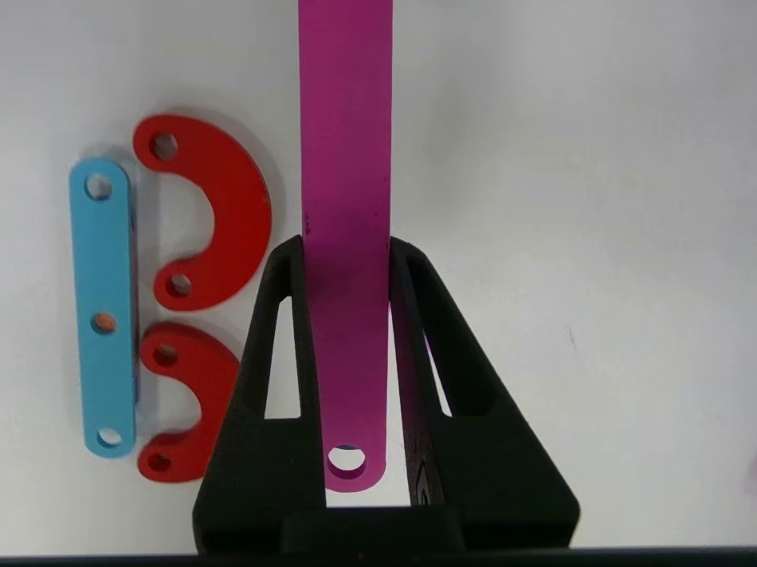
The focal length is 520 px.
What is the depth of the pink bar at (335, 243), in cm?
12.6
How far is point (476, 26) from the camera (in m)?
0.172
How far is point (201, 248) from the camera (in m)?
0.193
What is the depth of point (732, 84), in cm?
17.9
